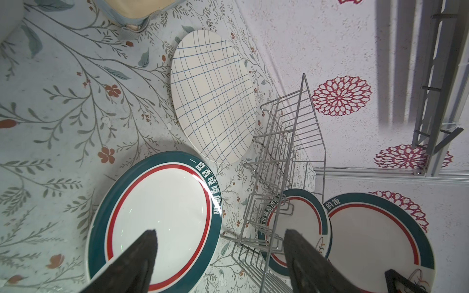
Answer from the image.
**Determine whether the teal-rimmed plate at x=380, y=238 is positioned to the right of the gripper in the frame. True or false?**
true

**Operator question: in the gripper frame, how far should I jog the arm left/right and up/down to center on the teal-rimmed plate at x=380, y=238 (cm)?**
30.6 right; 19.9 down

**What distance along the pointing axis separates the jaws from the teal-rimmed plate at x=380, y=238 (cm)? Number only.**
13.8

